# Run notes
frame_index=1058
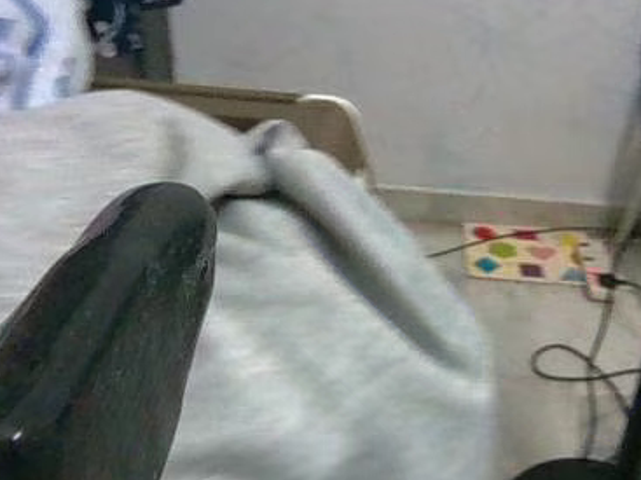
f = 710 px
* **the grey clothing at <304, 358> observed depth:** 190 mm.
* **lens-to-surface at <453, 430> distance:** 210 mm.
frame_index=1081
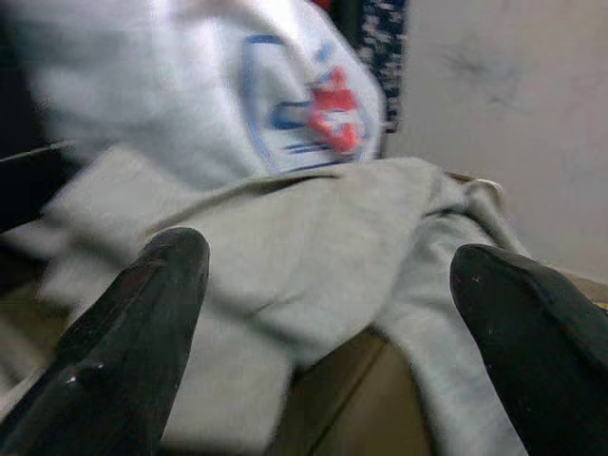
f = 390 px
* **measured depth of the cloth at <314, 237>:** 192 mm.
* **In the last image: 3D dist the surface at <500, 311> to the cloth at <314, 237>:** 117 mm.
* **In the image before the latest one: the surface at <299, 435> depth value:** 178 mm.
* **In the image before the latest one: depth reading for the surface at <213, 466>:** 166 mm.
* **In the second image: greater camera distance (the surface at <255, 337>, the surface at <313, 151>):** The surface at <313, 151>.
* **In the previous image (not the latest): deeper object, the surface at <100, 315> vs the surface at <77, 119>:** The surface at <77, 119>.
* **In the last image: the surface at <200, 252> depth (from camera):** 100 mm.
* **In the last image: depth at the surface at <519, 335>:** 75 mm.
